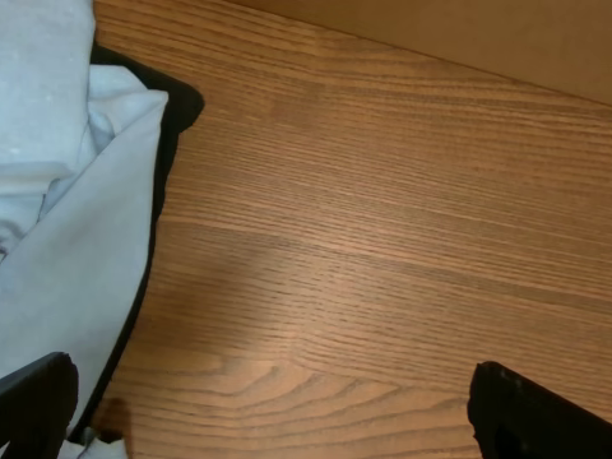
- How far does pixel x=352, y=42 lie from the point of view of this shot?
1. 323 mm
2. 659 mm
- 1
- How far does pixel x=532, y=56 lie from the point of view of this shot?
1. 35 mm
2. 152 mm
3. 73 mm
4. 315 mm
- 4
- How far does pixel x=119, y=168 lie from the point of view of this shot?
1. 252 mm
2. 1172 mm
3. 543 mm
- 1
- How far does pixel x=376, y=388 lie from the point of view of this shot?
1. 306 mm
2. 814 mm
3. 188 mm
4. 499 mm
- 1
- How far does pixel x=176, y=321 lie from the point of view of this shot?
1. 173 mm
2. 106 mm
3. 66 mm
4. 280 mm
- 4
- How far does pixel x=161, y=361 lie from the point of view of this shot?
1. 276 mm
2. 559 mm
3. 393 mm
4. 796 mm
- 1
